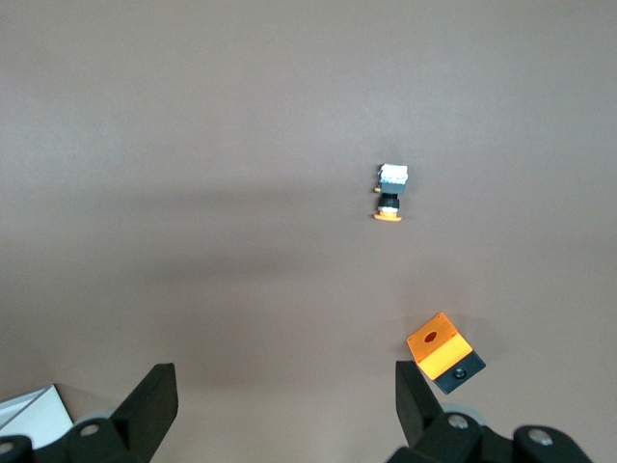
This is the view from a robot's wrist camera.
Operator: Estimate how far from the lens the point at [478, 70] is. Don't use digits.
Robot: four hundred ninety-eight millimetres
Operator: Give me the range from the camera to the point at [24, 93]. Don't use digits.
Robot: five hundred twenty-seven millimetres
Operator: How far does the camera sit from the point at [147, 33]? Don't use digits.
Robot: five hundred five millimetres
